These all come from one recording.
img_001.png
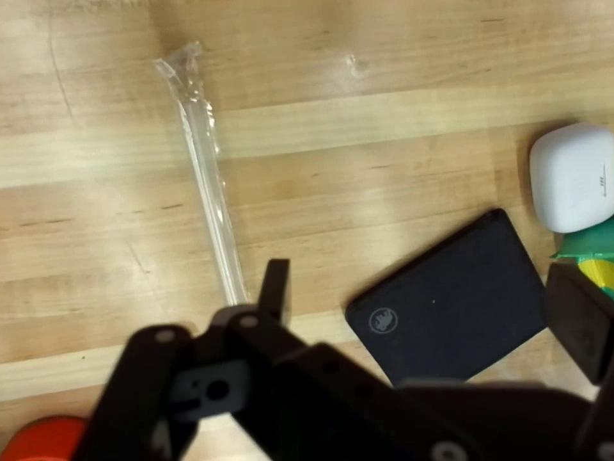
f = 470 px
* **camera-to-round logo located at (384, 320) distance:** 29 cm
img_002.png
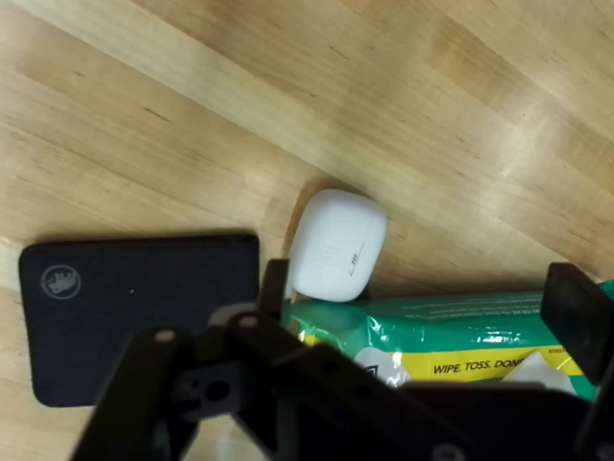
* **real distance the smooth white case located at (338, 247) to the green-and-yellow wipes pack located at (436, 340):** 8 cm
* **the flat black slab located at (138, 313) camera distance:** 26 cm
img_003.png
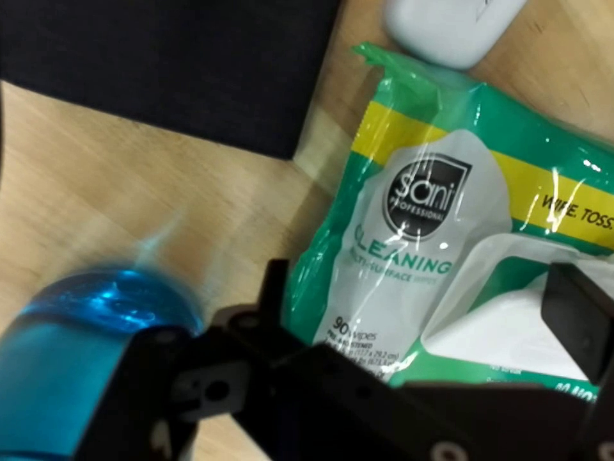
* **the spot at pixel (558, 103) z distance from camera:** 22 cm
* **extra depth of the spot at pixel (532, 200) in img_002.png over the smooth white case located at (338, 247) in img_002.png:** 5 cm
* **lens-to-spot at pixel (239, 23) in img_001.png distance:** 23 cm
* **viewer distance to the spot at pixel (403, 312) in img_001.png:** 29 cm
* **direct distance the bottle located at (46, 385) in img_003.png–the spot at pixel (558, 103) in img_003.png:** 24 cm
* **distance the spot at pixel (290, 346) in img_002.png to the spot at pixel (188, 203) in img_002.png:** 17 cm
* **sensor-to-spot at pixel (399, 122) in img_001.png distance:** 26 cm
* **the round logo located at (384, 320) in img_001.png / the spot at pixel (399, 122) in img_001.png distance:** 12 cm
